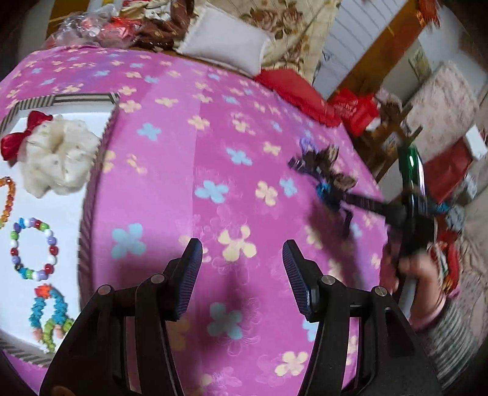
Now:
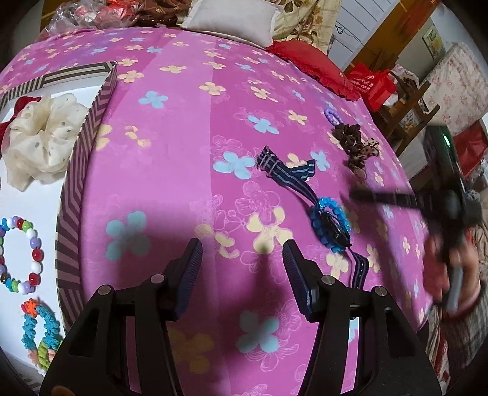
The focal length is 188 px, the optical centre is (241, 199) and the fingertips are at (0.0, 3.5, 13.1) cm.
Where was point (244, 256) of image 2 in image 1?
[215, 261]
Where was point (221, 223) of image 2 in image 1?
[199, 235]
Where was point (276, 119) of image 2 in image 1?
[251, 151]
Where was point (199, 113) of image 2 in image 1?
[186, 146]
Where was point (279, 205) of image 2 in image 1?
[246, 224]
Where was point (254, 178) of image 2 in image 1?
[226, 202]
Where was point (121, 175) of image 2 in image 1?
[123, 194]
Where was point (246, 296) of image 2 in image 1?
[216, 292]
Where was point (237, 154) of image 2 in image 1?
[214, 183]
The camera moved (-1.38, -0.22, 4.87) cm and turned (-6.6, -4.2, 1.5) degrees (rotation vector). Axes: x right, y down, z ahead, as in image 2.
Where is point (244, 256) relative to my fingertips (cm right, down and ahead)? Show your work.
In image 1: (215, 261)
Lens distortion: too large to triangulate
Depth by eye ~ 14.2 cm
Right of the camera = (x - centre x) * depth / focal length = (244 - 241) * 14.2 / 188 = 0.2 cm
Down from the camera = (y - centre y) * depth / focal length = (256 - 199) * 14.2 / 188 = 4.3 cm
From the fingertips = (right, down, depth) - fingertips = (0.2, 4.3, 14.2) - (0.0, 3.5, 13.1) = (0.2, 0.8, 1.1) cm
If I closed now, would that point be between the fingertips? maybe
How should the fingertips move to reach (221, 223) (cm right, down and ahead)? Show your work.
In image 1: (199, 235)
Lens distortion: too large to triangulate
Depth by eye ~ 14.9 cm
Right of the camera = (x - centre x) * depth / focal length = (221 - 241) * 14.9 / 188 = -1.6 cm
Down from the camera = (y - centre y) * depth / focal length = (223 - 199) * 14.9 / 188 = 1.9 cm
From the fingertips = (right, down, depth) - fingertips = (-1.6, 1.9, 14.9) - (0.0, 3.5, 13.1) = (-1.6, -1.6, 1.8) cm
If I closed now, would that point be between the fingertips? no
